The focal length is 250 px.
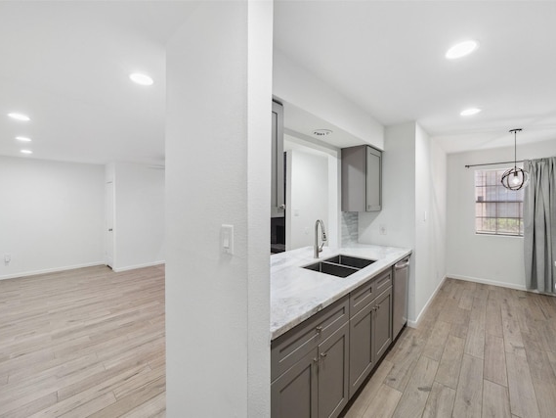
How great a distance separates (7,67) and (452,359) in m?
4.29

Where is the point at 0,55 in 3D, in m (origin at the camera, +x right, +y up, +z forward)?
(-1.72, 0.95, 1.52)

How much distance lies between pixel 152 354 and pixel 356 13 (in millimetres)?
3233

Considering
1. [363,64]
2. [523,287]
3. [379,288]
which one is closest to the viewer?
[363,64]

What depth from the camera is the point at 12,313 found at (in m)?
3.40

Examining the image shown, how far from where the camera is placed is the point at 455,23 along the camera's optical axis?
138 centimetres

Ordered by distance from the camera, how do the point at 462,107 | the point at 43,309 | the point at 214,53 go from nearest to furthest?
the point at 214,53
the point at 462,107
the point at 43,309

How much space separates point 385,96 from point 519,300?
3.94 m

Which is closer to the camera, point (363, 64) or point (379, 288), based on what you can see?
point (363, 64)

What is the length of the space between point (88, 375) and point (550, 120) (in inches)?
221

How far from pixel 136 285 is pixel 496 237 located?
6642 millimetres

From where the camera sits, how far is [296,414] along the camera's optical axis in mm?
1271

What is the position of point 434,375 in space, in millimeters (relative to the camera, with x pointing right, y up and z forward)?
(1354, -1440, 2161)

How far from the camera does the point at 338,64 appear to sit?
1.78 meters

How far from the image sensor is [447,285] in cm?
451

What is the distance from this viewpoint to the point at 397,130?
3121 mm

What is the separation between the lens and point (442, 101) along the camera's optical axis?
8.02 feet

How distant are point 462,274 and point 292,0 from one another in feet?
18.1

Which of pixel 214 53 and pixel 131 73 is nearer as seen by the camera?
pixel 214 53

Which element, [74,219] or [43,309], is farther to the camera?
[74,219]

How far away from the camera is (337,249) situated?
9.86 feet

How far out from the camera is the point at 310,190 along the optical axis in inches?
185

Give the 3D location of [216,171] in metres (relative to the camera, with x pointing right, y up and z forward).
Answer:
(-0.27, 0.16, 1.10)
